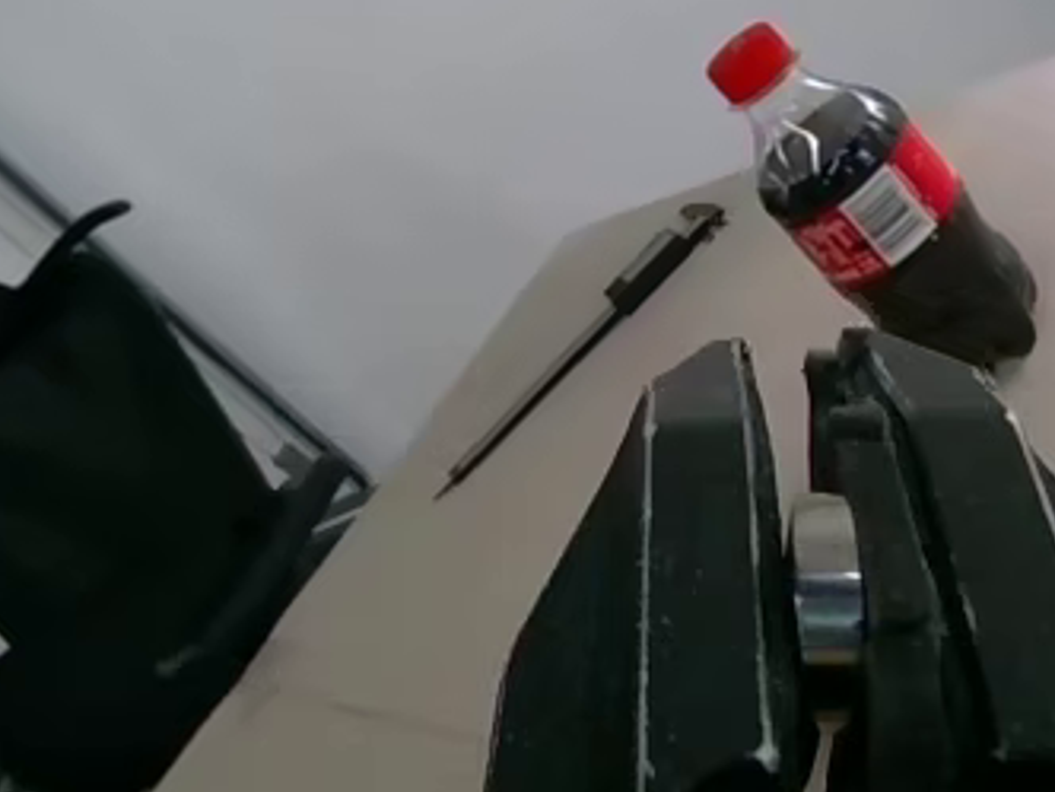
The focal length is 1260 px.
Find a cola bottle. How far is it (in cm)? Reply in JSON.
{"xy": [853, 176], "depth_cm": 41.9}
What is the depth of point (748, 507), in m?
0.072
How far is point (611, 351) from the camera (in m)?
0.724
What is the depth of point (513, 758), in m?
0.062
